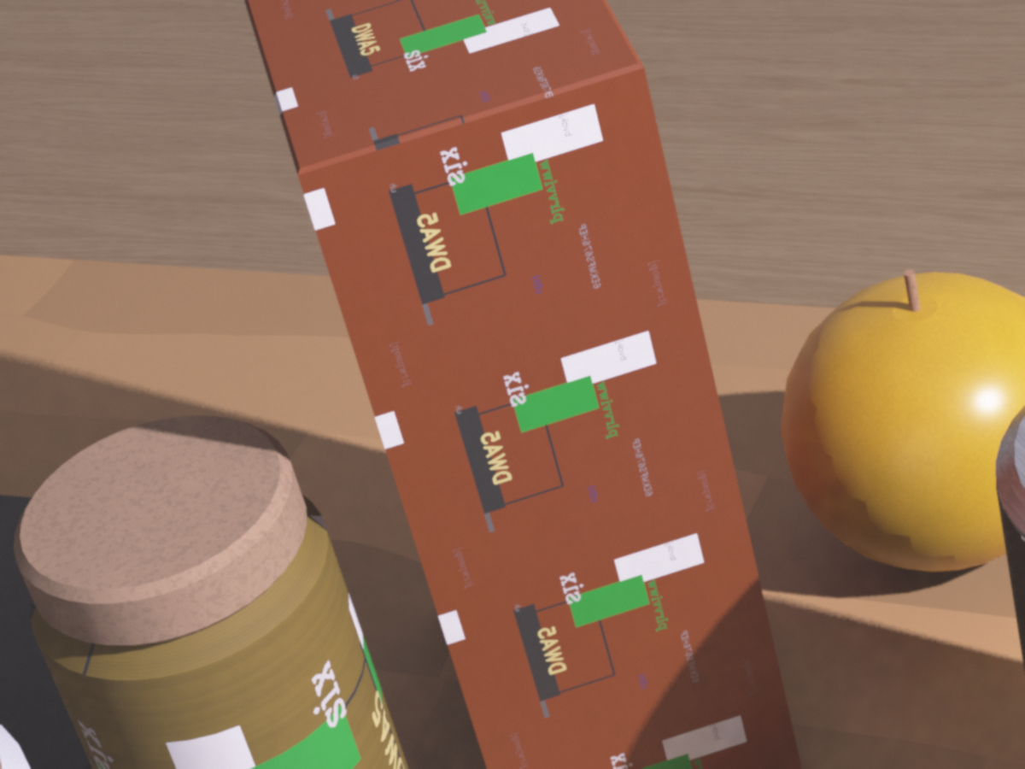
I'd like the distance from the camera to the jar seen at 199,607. 52.7cm
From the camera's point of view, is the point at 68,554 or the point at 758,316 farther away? The point at 758,316
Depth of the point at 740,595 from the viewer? 57.2cm
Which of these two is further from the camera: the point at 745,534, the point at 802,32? The point at 802,32
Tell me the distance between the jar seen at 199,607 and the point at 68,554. 3.0cm
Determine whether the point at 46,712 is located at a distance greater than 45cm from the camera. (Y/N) Y
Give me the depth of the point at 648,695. 58.1cm
